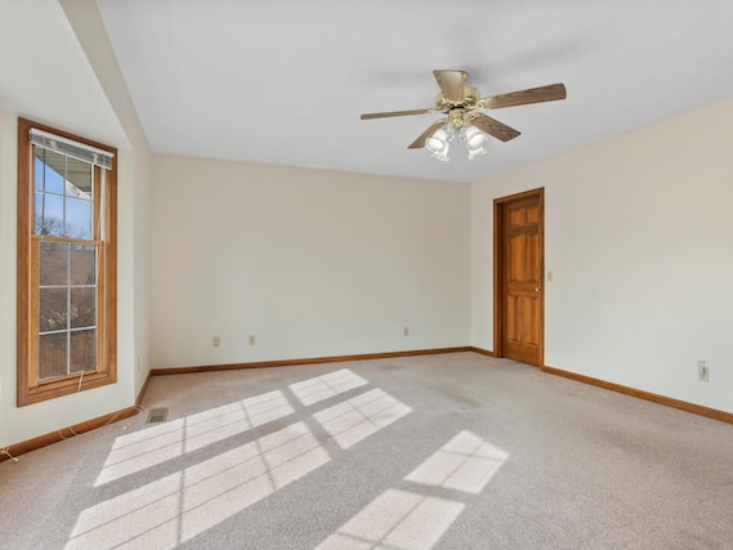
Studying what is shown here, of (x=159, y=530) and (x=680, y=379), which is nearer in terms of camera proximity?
(x=159, y=530)

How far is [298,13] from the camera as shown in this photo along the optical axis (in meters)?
1.96

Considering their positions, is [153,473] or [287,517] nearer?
[287,517]

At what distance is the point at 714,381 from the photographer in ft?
10.2

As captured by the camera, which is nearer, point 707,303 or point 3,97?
point 3,97

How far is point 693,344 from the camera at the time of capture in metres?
3.25

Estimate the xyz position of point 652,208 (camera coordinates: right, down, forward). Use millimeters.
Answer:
(2493, -585, 3532)

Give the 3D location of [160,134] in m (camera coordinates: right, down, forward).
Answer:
(-1.92, -1.30, 3.61)

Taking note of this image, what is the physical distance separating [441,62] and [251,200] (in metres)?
2.79

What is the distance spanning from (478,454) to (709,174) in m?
2.82

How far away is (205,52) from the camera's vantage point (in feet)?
7.49

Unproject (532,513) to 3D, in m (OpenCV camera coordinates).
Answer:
(0.75, 1.08, 1.82)

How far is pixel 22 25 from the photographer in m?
1.51

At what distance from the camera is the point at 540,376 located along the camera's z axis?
4313 mm

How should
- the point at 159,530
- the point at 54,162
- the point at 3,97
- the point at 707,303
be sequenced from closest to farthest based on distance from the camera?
the point at 159,530 < the point at 3,97 < the point at 54,162 < the point at 707,303

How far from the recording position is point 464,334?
18.6 feet

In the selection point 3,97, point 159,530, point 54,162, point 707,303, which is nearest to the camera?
point 159,530

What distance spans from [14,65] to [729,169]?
14.9ft

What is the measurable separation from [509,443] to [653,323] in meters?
1.96

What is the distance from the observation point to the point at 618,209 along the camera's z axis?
12.5 ft

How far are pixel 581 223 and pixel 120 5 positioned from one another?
13.7 ft

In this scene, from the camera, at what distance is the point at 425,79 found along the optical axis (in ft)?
8.58

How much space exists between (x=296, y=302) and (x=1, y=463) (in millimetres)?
2917
